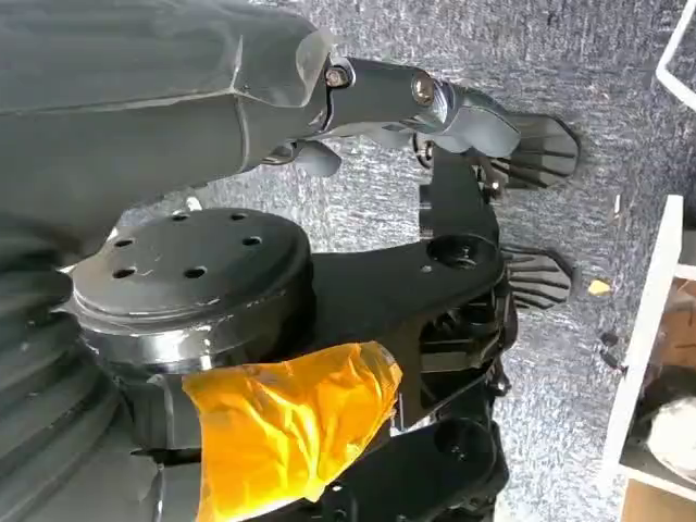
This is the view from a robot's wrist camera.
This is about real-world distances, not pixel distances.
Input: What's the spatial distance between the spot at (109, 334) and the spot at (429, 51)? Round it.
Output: 62 cm
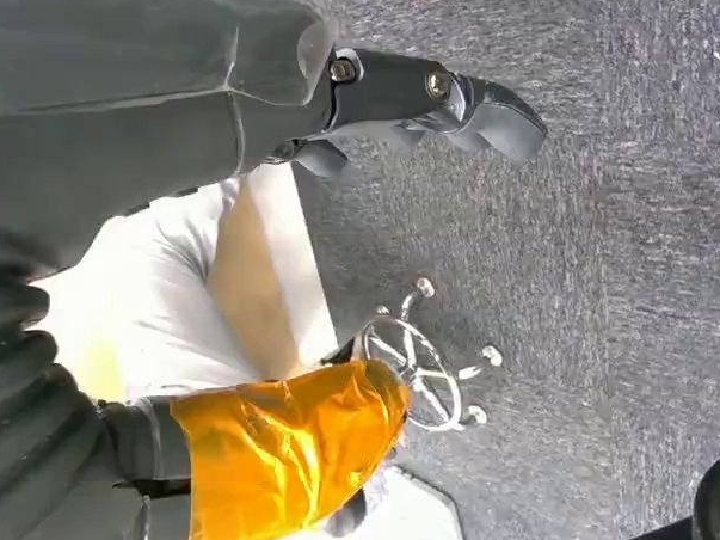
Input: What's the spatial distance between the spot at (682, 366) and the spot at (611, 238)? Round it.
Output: 25 cm
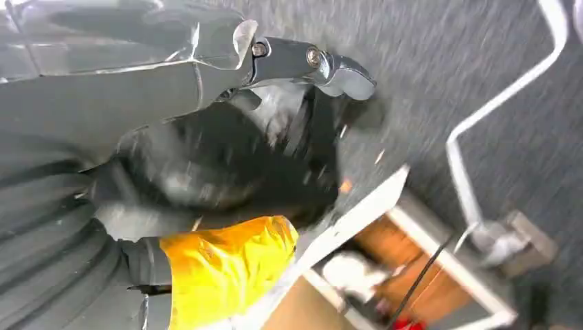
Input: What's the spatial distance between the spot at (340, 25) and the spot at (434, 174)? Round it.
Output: 42 cm
